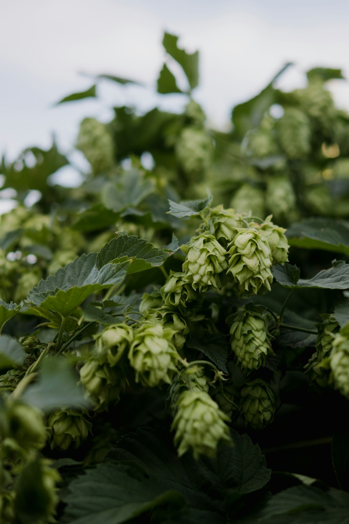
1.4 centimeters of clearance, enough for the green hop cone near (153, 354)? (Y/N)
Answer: N
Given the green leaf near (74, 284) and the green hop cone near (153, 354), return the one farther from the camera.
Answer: the green leaf
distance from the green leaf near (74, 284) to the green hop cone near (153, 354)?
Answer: about 9.9 centimeters
